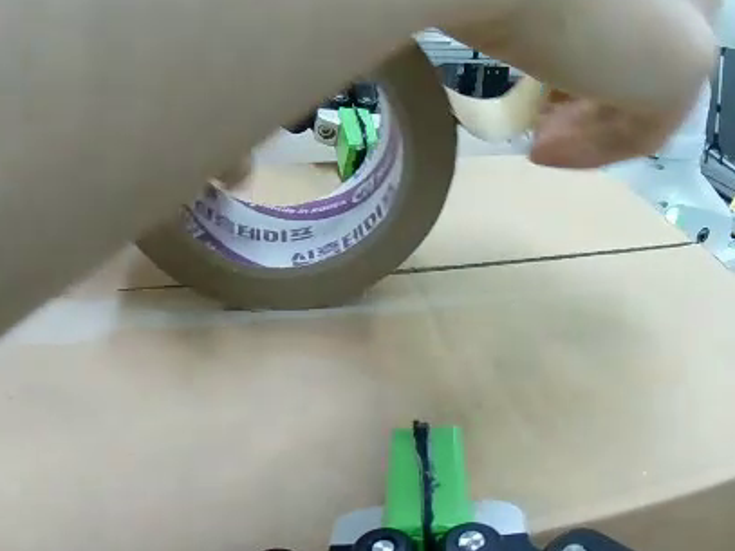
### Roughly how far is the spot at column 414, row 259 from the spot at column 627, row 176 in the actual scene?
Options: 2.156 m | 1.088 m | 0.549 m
0.549 m

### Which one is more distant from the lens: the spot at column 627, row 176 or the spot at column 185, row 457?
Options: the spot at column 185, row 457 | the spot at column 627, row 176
the spot at column 627, row 176

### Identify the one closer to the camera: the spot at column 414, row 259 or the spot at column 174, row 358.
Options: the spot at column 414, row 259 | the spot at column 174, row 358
the spot at column 174, row 358

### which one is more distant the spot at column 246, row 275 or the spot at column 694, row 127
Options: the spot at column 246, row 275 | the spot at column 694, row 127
the spot at column 694, row 127

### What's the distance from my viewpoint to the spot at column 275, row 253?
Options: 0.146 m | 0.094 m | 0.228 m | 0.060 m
0.228 m

